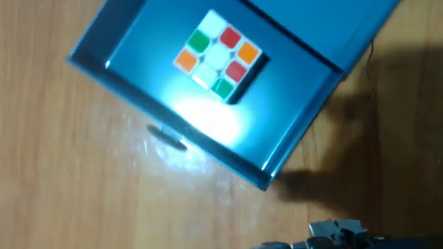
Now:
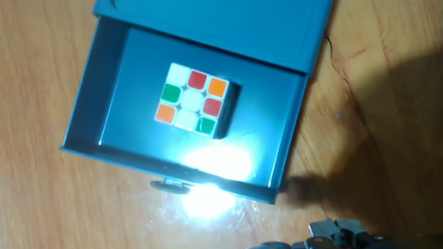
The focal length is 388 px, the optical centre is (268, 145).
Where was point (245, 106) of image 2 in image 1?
[266, 80]
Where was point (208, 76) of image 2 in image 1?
[242, 38]
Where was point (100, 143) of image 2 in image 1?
[106, 66]
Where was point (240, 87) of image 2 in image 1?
[268, 60]
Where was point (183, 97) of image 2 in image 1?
[209, 50]
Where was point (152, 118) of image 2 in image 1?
[171, 61]
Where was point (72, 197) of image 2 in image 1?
[61, 112]
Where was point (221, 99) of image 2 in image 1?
[247, 66]
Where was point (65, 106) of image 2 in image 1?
[83, 15]
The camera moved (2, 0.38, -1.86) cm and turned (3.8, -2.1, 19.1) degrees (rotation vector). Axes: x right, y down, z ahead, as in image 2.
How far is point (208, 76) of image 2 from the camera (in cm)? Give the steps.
Match in image 1: (242, 38)
Lens distortion: small
With the camera's turn undone = (242, 38) rotated by (-3.8, 2.1, -19.1) degrees = (228, 77)
Shift in x = 228 - 208 = 20 px
Pixels from centre = 228 - 268 = -40 px
Depth = (focal length * move right - pixels from centre * move ahead) / shift = (388 * 2 - (-40) * (-1.86)) / 20 = (776 - 74.4) / 20 = 701.6 / 20 = 35.1 cm
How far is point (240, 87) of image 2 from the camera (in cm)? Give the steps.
Match in image 1: (268, 60)
Lens distortion: small
With the camera's turn undone = (268, 60) rotated by (-3.8, 2.1, -19.1) degrees = (259, 88)
Shift in x = 259 - 240 = 19 px
Pixels from centre = 259 - 268 = -9 px
Depth = (focal length * move right - pixels from centre * move ahead) / shift = (388 * 2 - (-9) * (-1.86)) / 19 = (776 - 16.74) / 19 = 759.26 / 19 = 40.0 cm
